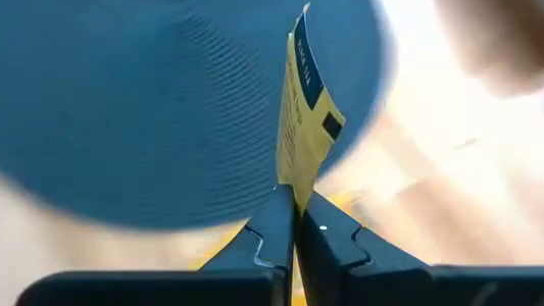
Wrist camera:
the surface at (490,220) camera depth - 9.6 inches
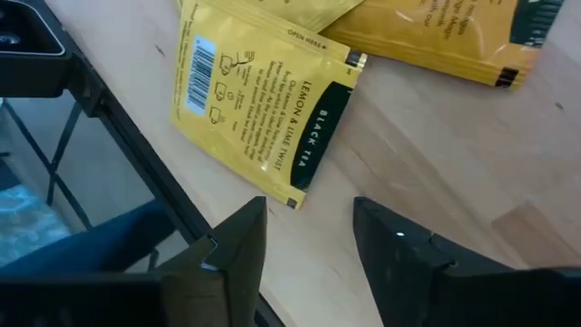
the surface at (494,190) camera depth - 3.4 inches
